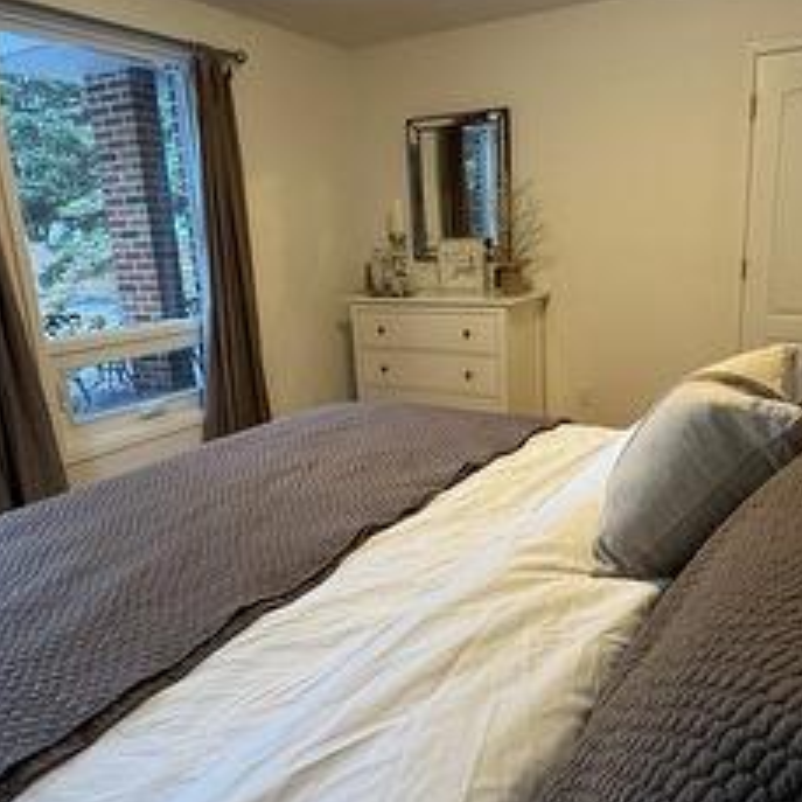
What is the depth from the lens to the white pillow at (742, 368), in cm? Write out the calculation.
Edge pixels: (687, 374), (793, 392)
Physical size parallel to the image plane ≈ 21.6 cm
Apparent size = √((793 − 687)² + (392 − 374)²) = 108 px
Focal length ≈ 700 px
Distance = focal length × physical size ÷ apparent size = 700 × 21.6 ÷ 108 = 140.0 cm
